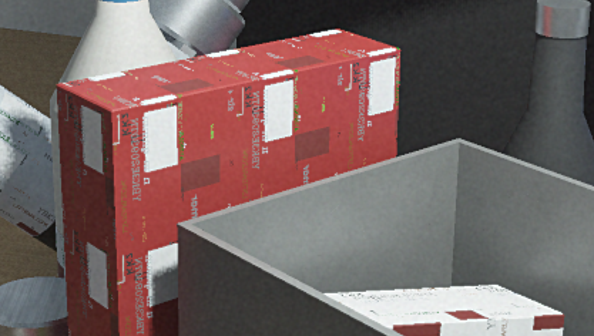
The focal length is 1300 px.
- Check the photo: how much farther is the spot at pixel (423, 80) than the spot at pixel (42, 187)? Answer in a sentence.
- Taking the spot at pixel (42, 187) as the reference, the spot at pixel (423, 80) is farther away by 0.316 metres.
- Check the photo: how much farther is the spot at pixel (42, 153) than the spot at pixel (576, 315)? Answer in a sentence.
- Taking the spot at pixel (576, 315) as the reference, the spot at pixel (42, 153) is farther away by 0.184 metres.
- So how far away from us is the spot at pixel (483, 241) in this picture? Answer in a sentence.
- The camera is separated from the spot at pixel (483, 241) by 0.751 metres.
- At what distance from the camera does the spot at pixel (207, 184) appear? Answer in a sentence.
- Seen from the camera, the spot at pixel (207, 184) lies at a depth of 0.662 metres.
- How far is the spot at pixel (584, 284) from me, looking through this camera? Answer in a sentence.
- The spot at pixel (584, 284) lies at roughly 0.700 metres from the camera.
